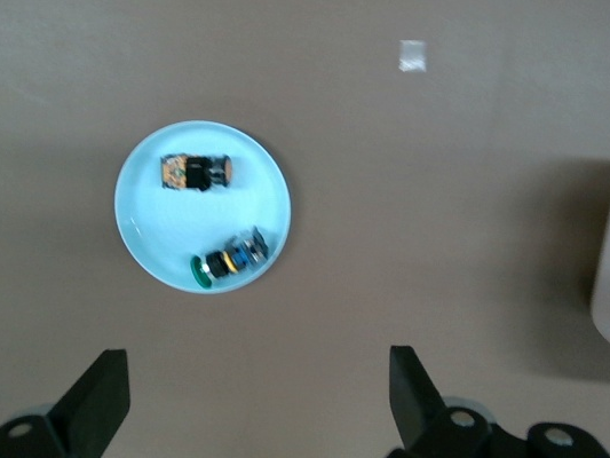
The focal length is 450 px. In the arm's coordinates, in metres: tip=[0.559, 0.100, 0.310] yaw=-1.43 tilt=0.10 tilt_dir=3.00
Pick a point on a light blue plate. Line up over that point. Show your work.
Light blue plate: at (167, 226)
Where the gripper would land: (288, 193)
Offset right in the image ≈ -0.133 m
Offset up in the image ≈ -0.037 m
Image right, in the arm's axes = (cos(yaw), sin(yaw)) = (cos(-1.43), sin(-1.43)) = (0.140, -0.990)
Image up, in the arm's axes = (-sin(yaw), cos(yaw)) = (0.990, 0.140)
Move = offset right · image right + offset up · image up = -0.133 · (0.140, -0.990) + (-0.037) · (0.990, 0.140) = (-0.055, 0.126) m
Target = tip + move = (0.559, 0.100) + (-0.055, 0.126) = (0.504, 0.226) m
Length of the move = √((-0.055)² + 0.126²) = 0.137 m
Lined up to begin with (within 0.02 m)? 0.137 ≥ 0.02, so no
